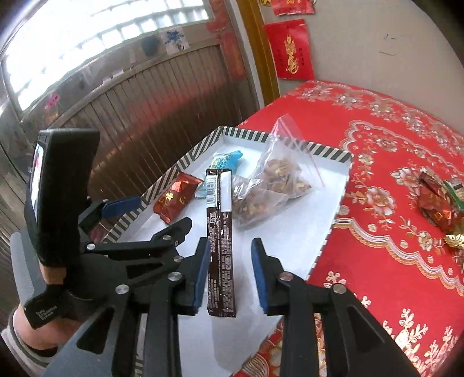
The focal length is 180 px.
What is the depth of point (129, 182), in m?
0.439
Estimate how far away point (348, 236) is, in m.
0.154
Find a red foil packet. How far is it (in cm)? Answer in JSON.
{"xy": [173, 200], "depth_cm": 22.3}
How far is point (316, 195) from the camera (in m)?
0.197
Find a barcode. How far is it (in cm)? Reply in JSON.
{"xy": [211, 179], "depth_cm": 17.9}
